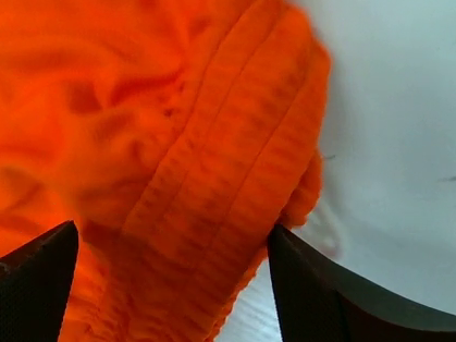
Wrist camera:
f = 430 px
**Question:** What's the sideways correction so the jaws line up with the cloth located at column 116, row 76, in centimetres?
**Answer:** left: 2.2 centimetres

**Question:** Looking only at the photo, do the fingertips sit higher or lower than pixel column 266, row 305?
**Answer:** higher

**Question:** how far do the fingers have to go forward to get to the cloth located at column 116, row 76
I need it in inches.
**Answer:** 2.1 inches

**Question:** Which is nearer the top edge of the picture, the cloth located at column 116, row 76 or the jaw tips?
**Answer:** the cloth located at column 116, row 76

